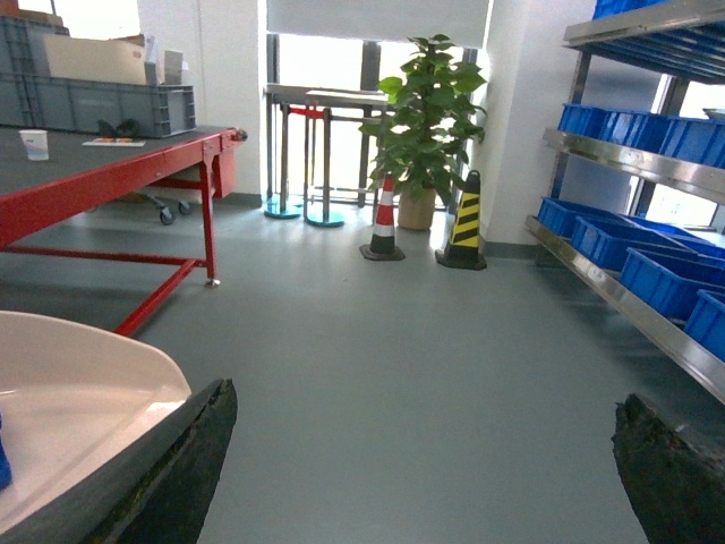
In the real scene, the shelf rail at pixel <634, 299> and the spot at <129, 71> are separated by 2.41 m, point to point.
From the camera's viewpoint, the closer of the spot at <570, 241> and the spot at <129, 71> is the spot at <129, 71>.
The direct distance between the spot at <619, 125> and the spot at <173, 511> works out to 2.49 m.
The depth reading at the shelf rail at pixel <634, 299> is 1.88 m.
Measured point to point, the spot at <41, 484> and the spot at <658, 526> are 0.27 m apart.
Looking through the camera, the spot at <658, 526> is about 0.08 m away.
